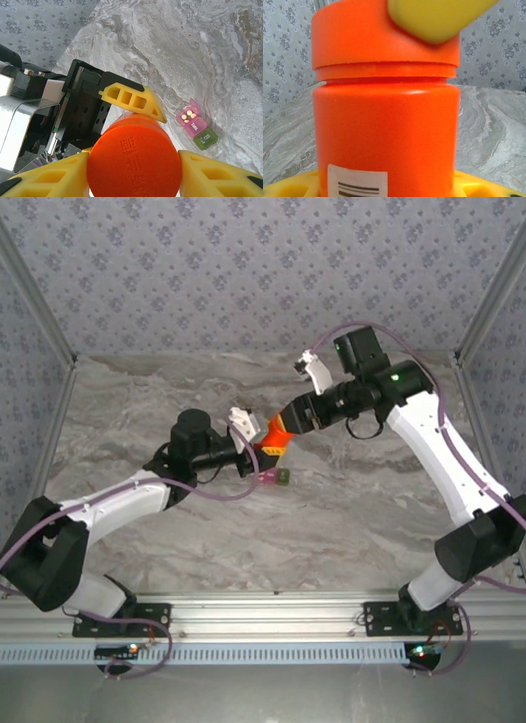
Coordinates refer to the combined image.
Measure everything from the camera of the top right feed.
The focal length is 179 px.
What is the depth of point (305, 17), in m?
0.624
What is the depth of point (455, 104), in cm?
5.1
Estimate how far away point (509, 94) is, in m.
0.526
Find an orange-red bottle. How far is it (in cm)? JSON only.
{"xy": [385, 136], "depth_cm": 4.4}
